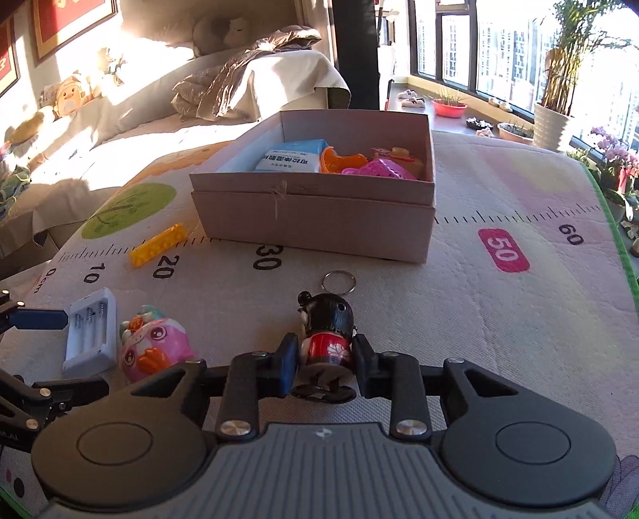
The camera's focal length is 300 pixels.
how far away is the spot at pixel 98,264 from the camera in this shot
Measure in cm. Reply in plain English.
From where the picture was taken, the spot at pixel 98,264 is about 26 centimetres away.

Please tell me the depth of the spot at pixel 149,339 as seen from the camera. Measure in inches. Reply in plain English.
From where the picture was taken, the spot at pixel 149,339 is about 6 inches away.

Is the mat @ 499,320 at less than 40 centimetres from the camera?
yes

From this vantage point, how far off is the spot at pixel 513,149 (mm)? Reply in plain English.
The depth of the spot at pixel 513,149 is 354 millimetres.

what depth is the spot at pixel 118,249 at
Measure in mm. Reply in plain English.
From the viewpoint of this photo, the spot at pixel 118,249 is 277 millimetres away.

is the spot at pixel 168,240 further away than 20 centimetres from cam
yes

